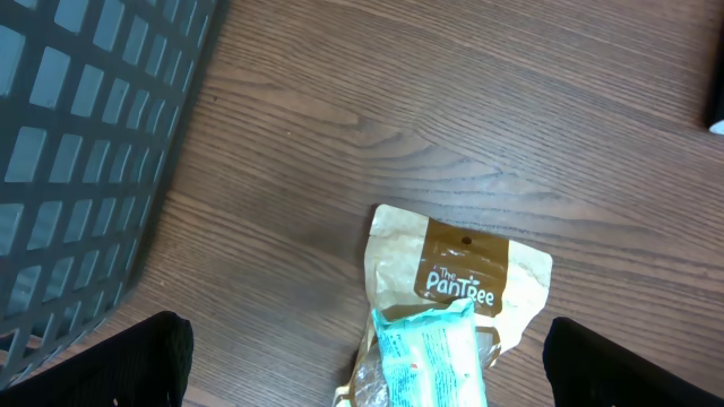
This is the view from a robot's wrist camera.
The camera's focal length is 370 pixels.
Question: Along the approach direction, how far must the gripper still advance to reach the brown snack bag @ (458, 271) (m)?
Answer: 0.161

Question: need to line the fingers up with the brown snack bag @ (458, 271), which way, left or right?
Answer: right

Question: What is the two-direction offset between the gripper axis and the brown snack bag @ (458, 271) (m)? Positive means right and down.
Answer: [0.074, 0.099]

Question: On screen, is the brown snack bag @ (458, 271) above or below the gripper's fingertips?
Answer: above

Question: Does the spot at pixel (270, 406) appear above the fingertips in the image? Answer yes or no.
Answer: no

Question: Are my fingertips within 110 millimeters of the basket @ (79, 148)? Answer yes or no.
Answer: no

